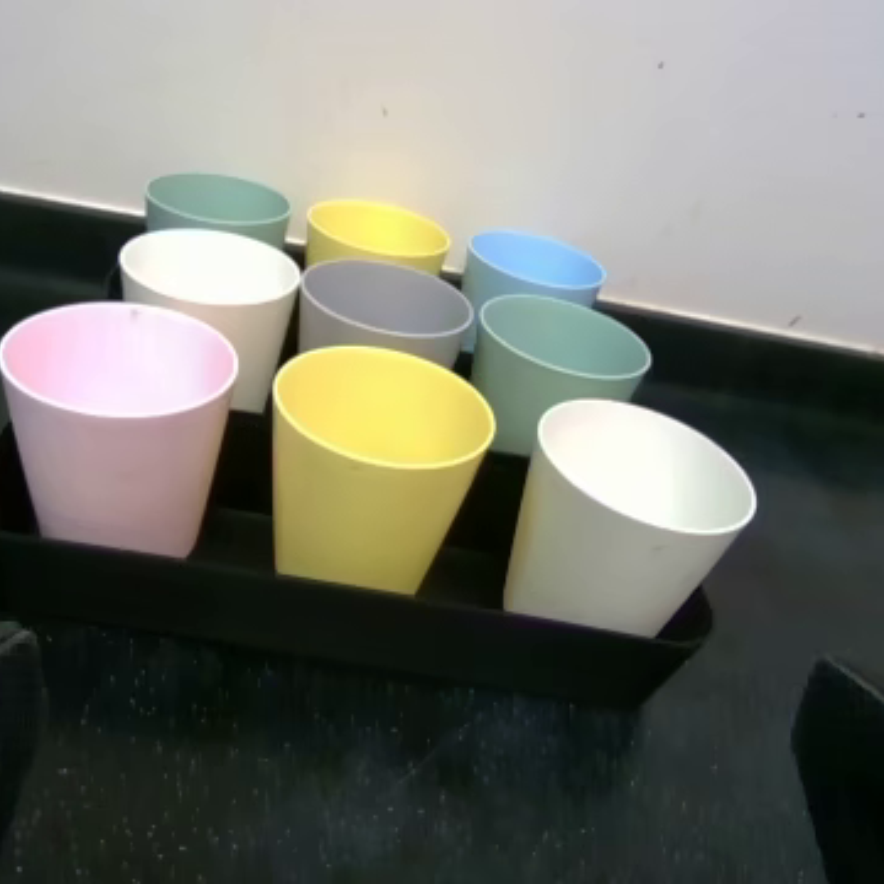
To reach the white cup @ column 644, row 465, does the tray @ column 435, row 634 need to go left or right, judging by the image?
right

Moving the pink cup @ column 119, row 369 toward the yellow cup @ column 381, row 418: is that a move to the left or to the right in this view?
right

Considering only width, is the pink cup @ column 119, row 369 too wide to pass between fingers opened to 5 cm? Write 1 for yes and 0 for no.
1

